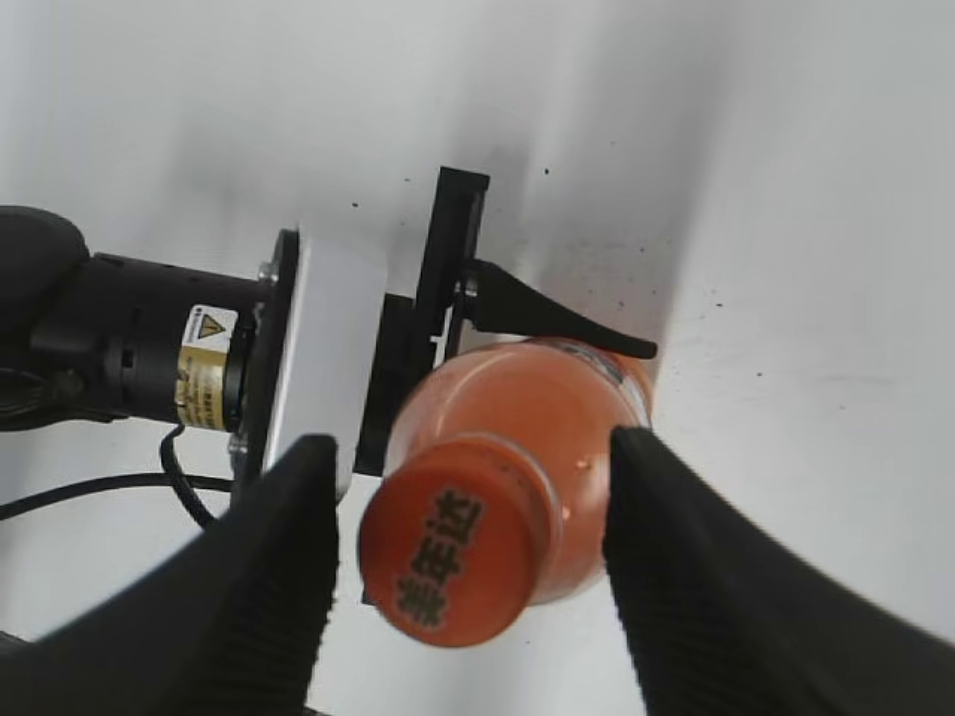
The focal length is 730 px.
Query: How far is the label at pixel x=211, y=327 from the end effector fingertips? Reply in plain English.
Result: Approximately 14.7cm.
Query: How far is the orange cap from the end effector fingertips? Reply in plain English.
Result: Approximately 1.3cm.
